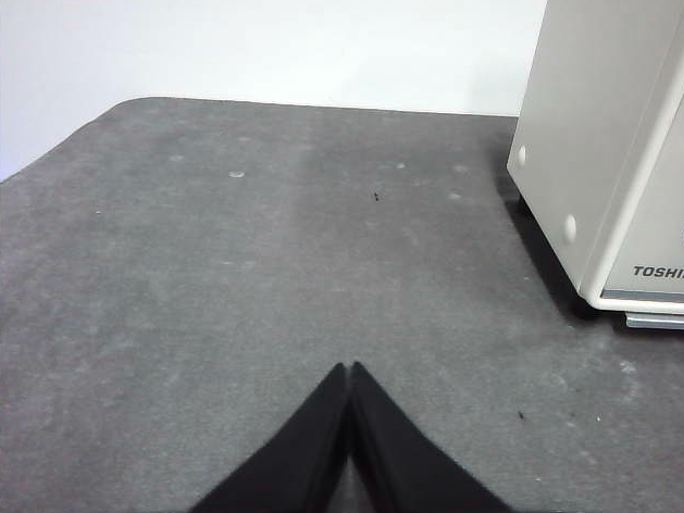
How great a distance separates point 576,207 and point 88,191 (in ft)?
1.348

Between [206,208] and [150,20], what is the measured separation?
357 millimetres

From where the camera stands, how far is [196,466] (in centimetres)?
23.1

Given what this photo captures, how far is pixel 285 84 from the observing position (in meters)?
0.689

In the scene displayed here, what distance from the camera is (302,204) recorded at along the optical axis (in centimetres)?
45.5

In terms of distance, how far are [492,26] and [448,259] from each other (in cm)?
41.2

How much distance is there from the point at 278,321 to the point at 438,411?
0.378 ft

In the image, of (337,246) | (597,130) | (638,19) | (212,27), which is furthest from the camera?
(212,27)

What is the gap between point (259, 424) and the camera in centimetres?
25.2

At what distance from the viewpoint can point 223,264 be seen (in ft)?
1.214

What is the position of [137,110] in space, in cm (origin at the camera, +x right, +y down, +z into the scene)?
(-27.2, -19.5, 66.6)

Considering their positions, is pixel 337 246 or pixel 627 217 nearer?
pixel 627 217

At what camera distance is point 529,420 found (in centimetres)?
25.9

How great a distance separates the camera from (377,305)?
13.19 inches

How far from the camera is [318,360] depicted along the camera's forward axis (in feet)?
0.952

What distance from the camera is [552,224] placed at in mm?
350

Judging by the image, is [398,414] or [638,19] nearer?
[398,414]

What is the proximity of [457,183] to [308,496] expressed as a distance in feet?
1.524

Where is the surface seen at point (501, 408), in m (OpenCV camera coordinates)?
(0.086, 0.082, 0.266)

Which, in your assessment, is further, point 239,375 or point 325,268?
point 325,268

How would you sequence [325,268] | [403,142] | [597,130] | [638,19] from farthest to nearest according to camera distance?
[403,142], [325,268], [597,130], [638,19]

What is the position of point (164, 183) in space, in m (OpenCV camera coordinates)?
(-0.171, -0.071, 0.482)

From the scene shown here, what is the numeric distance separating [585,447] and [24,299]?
13.62 inches
